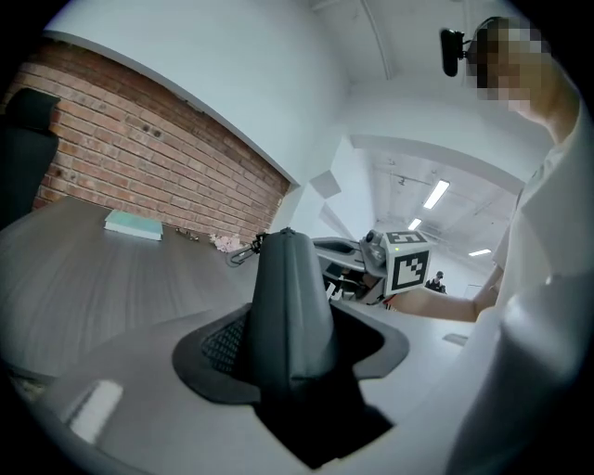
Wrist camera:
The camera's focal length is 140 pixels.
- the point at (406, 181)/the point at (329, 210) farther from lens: The point at (406, 181).
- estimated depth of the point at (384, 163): 8.5 ft.
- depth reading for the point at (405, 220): 14.8 ft.
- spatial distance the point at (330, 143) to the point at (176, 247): 4.6 ft.
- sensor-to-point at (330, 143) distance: 3.8 ft.
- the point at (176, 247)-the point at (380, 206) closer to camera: The point at (176, 247).
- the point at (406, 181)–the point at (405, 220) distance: 8.1 ft.
